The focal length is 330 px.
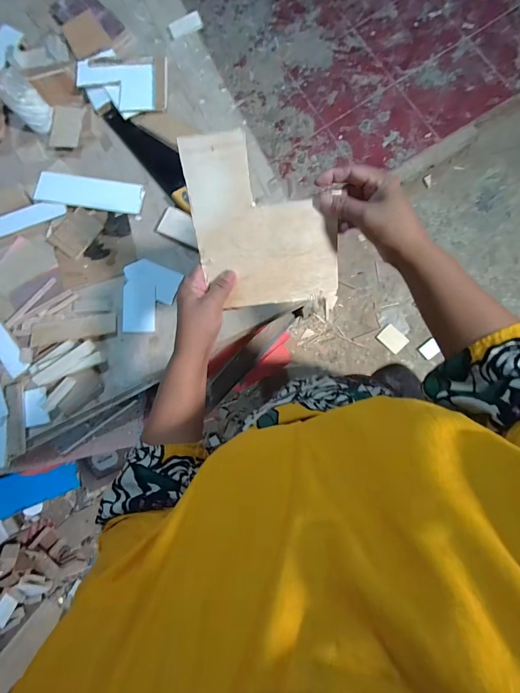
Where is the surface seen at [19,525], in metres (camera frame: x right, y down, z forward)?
(-0.934, 0.695, 1.262)

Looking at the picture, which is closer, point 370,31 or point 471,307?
point 471,307

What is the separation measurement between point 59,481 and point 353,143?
168.7 cm

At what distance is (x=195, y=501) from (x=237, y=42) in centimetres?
175.5

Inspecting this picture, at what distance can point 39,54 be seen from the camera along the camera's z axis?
2.335ft

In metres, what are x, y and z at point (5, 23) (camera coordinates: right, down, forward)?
(-0.579, -0.737, 0.746)

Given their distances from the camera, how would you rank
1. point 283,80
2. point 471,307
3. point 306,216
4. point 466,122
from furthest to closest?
point 283,80, point 466,122, point 306,216, point 471,307

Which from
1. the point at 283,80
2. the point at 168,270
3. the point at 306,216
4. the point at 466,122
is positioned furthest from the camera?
the point at 283,80

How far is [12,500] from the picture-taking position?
117.0cm

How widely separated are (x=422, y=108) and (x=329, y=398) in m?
1.32

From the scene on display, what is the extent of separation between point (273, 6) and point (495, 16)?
0.83 meters

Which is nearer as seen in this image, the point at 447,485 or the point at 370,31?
the point at 447,485

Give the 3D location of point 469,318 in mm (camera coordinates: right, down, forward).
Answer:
(209, -28, 326)

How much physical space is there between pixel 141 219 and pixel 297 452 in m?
0.59

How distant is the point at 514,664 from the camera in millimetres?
125

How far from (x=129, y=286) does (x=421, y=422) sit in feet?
1.88

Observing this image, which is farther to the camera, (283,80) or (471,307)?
(283,80)

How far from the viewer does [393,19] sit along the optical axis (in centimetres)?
122.7

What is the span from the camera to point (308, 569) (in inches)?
6.97

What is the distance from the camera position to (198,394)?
1.316ft

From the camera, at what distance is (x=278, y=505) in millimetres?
224

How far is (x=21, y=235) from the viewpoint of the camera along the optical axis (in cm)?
68.0

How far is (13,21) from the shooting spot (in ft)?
2.45
